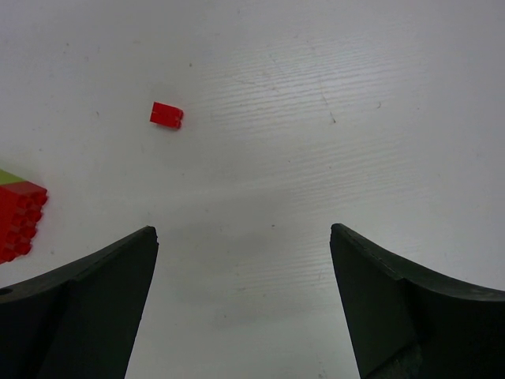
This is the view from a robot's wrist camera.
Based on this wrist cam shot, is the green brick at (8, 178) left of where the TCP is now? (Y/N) Y
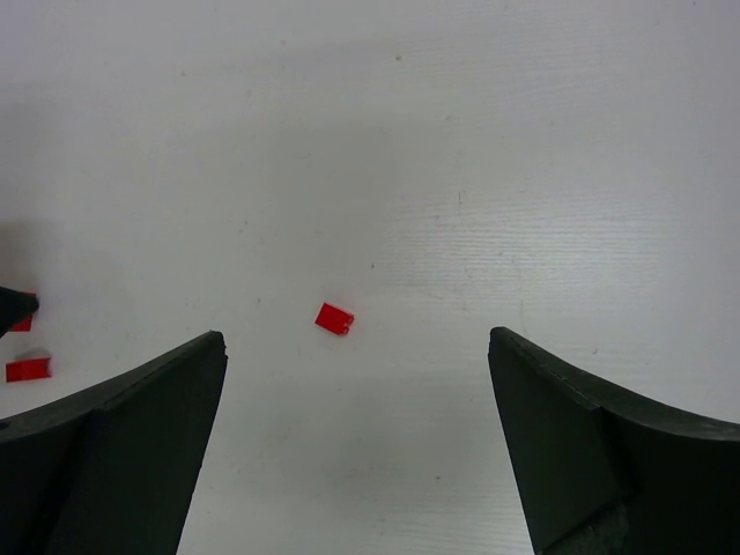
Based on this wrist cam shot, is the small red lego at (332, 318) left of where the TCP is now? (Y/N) Y
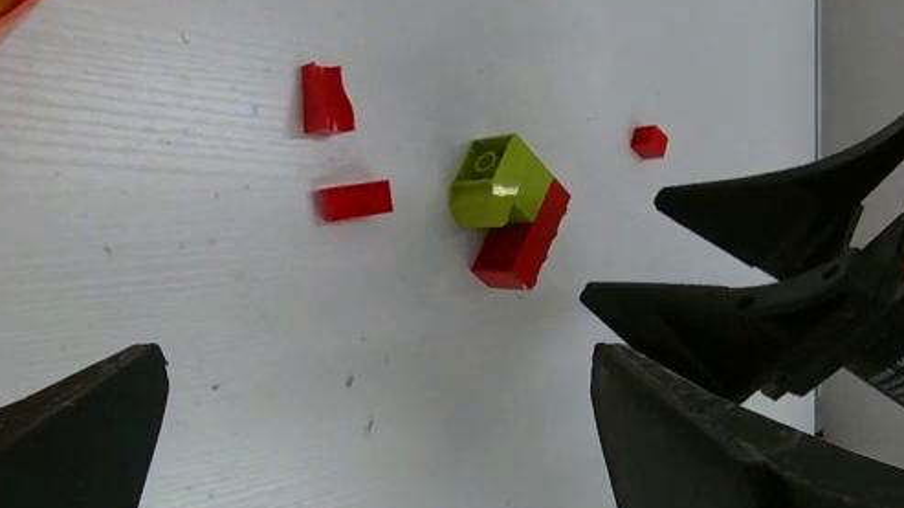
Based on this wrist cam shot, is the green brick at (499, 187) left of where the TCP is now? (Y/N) N
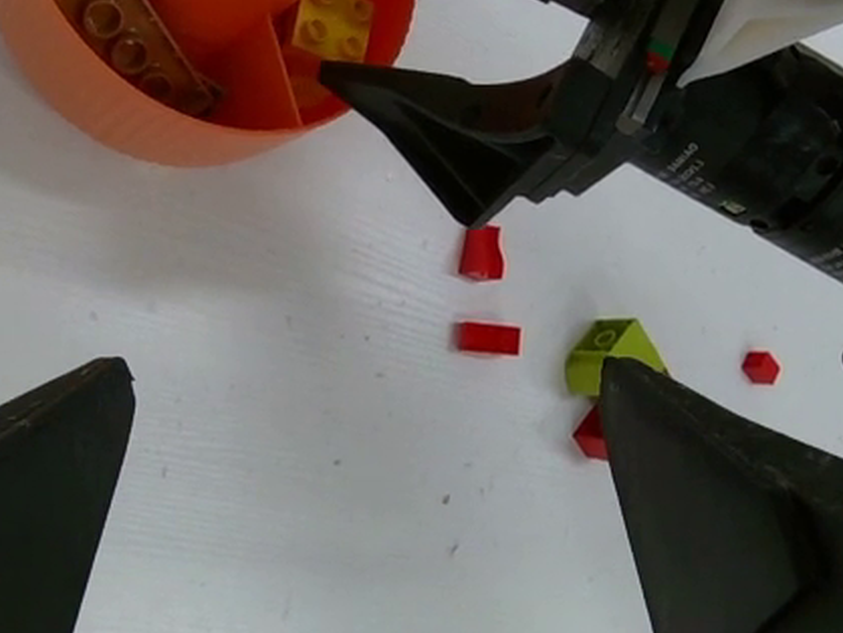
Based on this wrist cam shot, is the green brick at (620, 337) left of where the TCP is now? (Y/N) N
